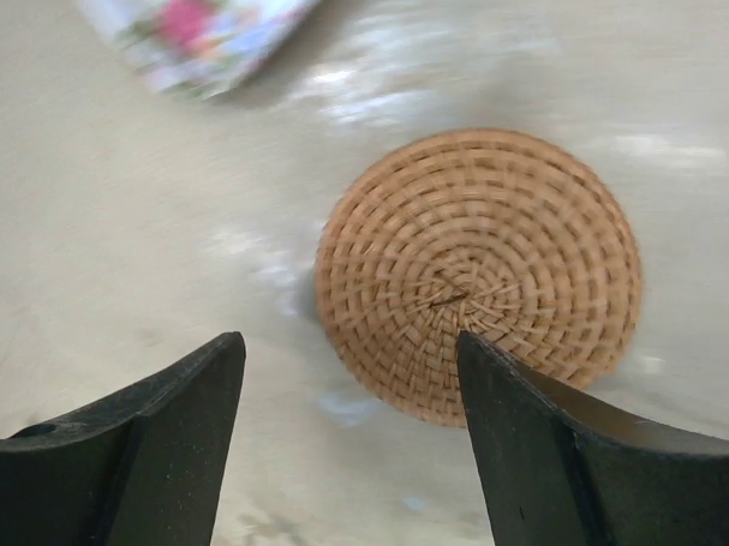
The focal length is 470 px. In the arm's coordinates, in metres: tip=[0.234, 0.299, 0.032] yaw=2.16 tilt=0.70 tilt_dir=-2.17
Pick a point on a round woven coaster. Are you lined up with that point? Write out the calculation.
Round woven coaster: at (484, 232)
Where the gripper would land if lowered vertically: (362, 330)
Gap right in the picture ≈ 0.038 m
Gap up in the picture ≈ 0.035 m
Picture right, in the arm's axes = (cos(yaw), sin(yaw)) = (cos(2.16), sin(2.16)) = (-0.556, 0.831)
Picture up, in the arm's axes = (-sin(yaw), cos(yaw)) = (-0.831, -0.556)
Move = gap right × picture right + gap up × picture up = 0.038 × (-0.556, 0.831) + 0.035 × (-0.831, -0.556) = (-0.050, 0.012) m
Target = tip + move = (0.234, 0.299) + (-0.050, 0.012) = (0.184, 0.311) m
Length of the move = √((-0.050)² + 0.012²) = 0.051 m
Lined up (within 0.02 m)? 0.051 ≥ 0.02, so no
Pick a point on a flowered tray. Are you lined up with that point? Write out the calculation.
Flowered tray: at (193, 45)
Where the gripper would land if lowered vertically: (362, 330)
Gap right in the picture ≈ -0.053 m
Gap up in the picture ≈ 0.092 m
Picture right, in the arm's axes = (cos(yaw), sin(yaw)) = (cos(2.16), sin(2.16)) = (-0.556, 0.831)
Picture up, in the arm's axes = (-sin(yaw), cos(yaw)) = (-0.831, -0.556)
Move = gap right × picture right + gap up × picture up = -0.053 × (-0.556, 0.831) + 0.092 × (-0.831, -0.556) = (-0.047, -0.095) m
Target = tip + move = (0.234, 0.299) + (-0.047, -0.095) = (0.187, 0.204) m
Length of the move = √((-0.047)² + (-0.095)²) = 0.106 m
Lined up (within 0.02 m)? 0.106 ≥ 0.02, so no
